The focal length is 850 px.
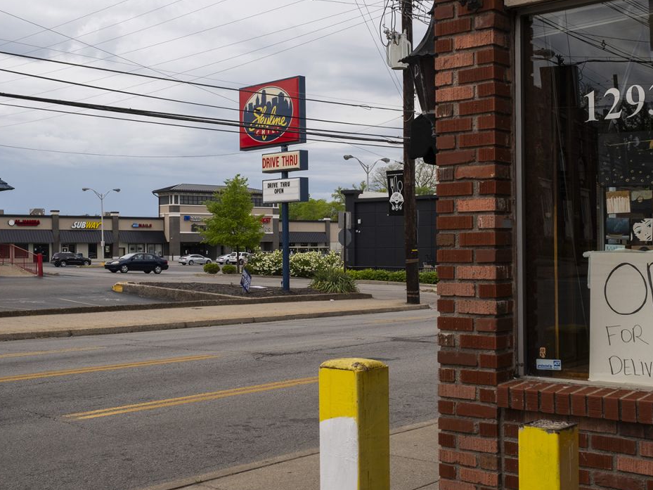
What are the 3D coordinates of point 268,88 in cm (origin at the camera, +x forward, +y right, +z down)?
(3515, -236, -644)

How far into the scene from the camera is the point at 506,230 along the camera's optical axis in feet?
14.1

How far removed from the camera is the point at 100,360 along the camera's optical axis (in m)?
14.0

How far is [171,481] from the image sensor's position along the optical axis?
6.61m

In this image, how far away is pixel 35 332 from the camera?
1823cm

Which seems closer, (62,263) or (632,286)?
(632,286)

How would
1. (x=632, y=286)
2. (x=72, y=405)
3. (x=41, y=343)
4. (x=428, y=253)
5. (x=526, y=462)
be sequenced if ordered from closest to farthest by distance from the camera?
(x=526, y=462), (x=632, y=286), (x=72, y=405), (x=41, y=343), (x=428, y=253)

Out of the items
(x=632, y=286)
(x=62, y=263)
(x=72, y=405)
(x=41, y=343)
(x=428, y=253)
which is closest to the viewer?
(x=632, y=286)

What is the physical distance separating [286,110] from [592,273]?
98.8 feet

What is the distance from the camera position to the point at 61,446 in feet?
26.0

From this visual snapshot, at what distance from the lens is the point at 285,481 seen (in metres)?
6.44

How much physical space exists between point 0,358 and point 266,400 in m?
6.10

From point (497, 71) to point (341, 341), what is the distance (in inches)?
497

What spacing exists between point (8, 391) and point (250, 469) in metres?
5.22

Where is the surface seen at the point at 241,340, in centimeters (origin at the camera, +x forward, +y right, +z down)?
(1705, -170, 191)

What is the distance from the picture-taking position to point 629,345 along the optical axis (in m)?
4.03

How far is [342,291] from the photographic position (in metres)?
32.6

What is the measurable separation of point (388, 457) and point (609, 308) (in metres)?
1.81

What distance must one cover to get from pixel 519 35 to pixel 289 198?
28.1m

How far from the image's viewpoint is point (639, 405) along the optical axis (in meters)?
3.74

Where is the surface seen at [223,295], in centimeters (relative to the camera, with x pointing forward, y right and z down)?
(2883, -349, 171)

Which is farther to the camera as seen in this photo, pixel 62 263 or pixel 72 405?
pixel 62 263

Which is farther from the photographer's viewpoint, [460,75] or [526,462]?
[460,75]
